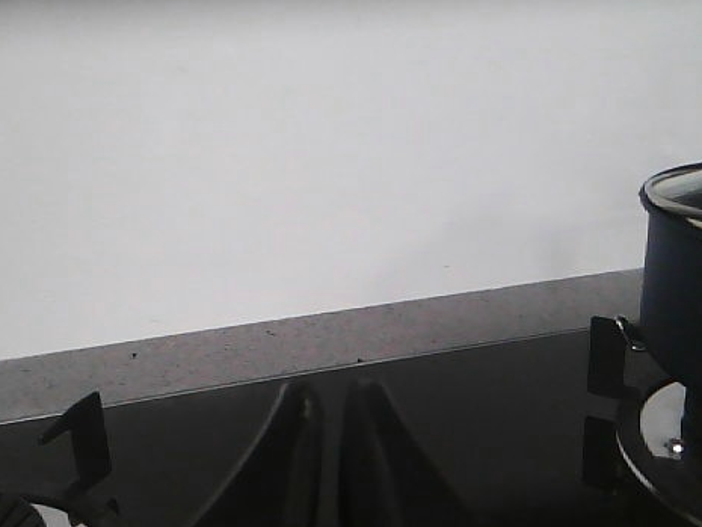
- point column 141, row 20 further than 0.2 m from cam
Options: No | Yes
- Yes
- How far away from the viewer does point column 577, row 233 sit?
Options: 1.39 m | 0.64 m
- 0.64 m
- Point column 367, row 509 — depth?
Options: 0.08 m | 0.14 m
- 0.08 m
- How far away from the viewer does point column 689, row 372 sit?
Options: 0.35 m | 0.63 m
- 0.35 m
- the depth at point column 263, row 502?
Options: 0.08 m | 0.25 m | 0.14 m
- 0.08 m
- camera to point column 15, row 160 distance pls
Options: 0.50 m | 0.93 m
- 0.50 m
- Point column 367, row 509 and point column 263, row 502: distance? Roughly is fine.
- 0.01 m
